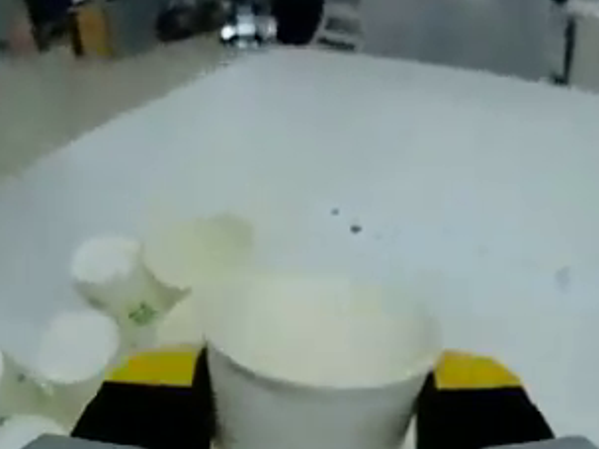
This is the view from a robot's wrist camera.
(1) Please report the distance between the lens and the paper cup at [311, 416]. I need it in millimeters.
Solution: ~77 millimeters
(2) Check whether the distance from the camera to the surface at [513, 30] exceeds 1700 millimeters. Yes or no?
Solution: no
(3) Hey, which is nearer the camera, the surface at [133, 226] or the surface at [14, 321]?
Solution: the surface at [14, 321]
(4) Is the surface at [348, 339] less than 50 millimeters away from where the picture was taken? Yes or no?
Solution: no
